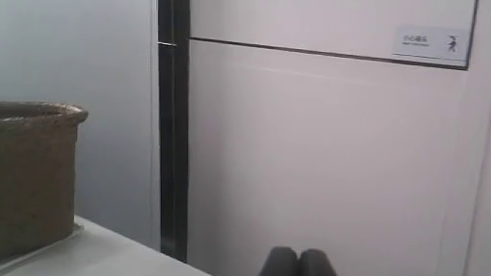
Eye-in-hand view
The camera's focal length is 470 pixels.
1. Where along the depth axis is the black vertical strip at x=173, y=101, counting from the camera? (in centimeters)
about 135.3 centimeters
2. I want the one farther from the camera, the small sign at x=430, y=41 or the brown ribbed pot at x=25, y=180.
the small sign
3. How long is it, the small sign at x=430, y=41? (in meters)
about 0.153 meters
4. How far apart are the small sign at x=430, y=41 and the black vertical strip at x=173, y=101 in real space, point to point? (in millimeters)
about 735 millimeters
